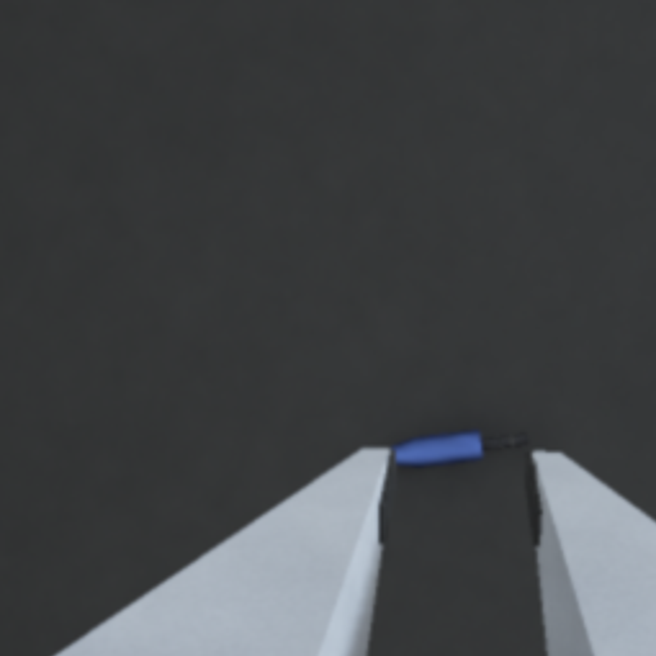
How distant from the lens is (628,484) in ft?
0.686

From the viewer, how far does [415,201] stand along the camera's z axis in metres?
0.245

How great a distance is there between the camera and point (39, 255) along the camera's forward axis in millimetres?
267

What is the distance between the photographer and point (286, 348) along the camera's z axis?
0.794 feet

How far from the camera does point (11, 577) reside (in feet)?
0.798

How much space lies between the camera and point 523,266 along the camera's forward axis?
232 millimetres
